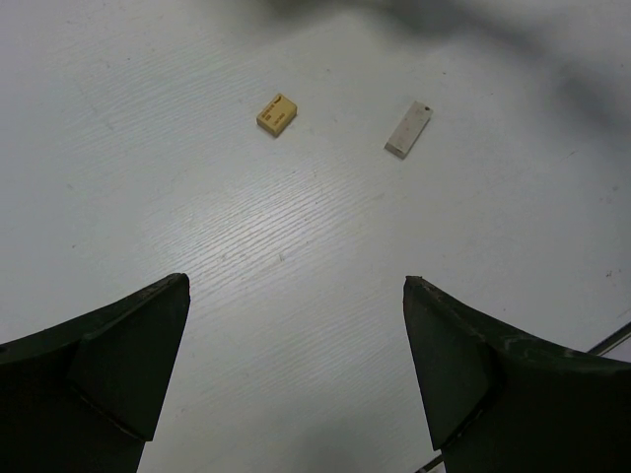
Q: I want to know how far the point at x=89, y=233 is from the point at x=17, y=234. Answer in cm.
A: 6
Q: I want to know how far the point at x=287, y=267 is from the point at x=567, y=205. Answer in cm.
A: 27
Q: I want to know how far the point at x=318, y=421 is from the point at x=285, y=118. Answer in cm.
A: 26
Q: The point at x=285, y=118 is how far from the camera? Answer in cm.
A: 35
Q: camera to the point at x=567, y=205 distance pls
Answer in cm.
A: 36
